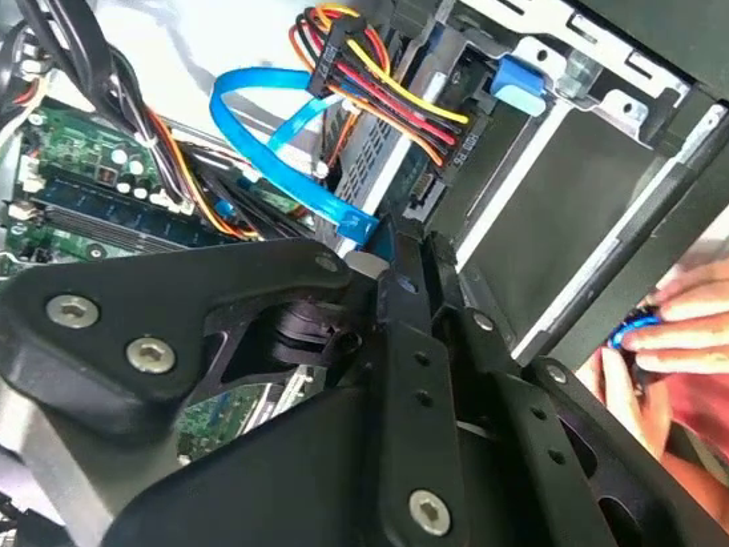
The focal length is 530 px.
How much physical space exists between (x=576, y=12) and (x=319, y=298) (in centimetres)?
10.4

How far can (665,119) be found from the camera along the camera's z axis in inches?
6.36

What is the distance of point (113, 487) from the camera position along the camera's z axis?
2.46 inches

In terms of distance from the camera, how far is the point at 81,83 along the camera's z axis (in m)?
0.204

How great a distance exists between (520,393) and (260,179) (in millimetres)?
205

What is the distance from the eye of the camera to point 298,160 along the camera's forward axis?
12.66 inches

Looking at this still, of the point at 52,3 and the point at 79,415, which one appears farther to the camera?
the point at 52,3

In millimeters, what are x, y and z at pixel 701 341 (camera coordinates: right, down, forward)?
(244, 49, 372)

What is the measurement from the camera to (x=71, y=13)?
165mm

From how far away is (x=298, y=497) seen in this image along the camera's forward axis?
0.212 feet

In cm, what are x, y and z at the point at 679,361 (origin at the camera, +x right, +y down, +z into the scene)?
(23.3, 6.5, 38.2)

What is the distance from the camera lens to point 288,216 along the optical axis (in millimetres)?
275

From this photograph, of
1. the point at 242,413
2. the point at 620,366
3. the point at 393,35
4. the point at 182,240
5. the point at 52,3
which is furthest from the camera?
the point at 620,366

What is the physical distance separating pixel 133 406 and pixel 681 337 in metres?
0.409

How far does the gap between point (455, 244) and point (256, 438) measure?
0.457 ft

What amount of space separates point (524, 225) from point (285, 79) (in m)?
0.141

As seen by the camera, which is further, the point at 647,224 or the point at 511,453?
the point at 647,224

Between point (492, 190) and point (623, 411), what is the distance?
12.29 inches

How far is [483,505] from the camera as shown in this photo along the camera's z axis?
0.248 feet

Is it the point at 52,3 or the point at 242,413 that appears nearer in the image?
the point at 52,3

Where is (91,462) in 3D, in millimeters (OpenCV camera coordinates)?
(-33, 23, 64)

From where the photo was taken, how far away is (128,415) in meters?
0.065

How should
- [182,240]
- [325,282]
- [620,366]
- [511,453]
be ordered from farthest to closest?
[620,366]
[182,240]
[325,282]
[511,453]
